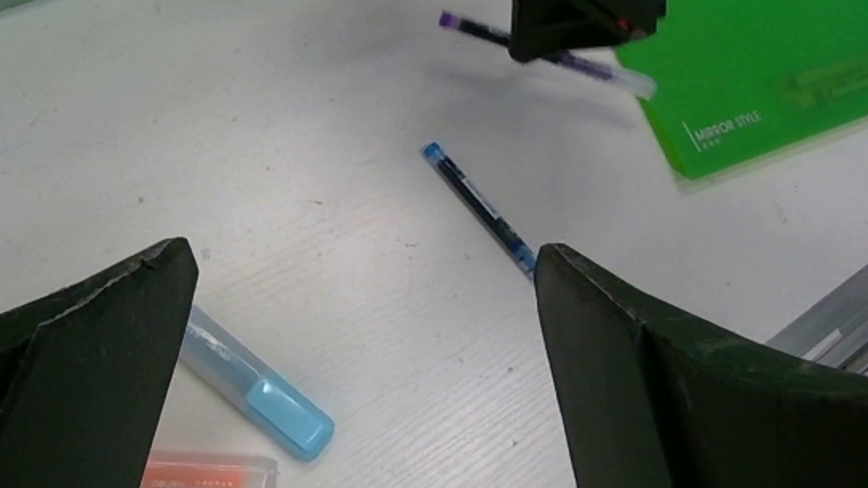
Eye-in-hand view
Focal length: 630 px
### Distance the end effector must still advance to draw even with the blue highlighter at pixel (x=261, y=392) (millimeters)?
around 32 mm

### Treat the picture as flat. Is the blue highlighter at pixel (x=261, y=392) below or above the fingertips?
below

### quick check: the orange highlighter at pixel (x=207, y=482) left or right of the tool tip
left

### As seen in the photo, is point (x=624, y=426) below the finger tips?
yes

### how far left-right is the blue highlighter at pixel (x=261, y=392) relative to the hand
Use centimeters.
5.4 cm left

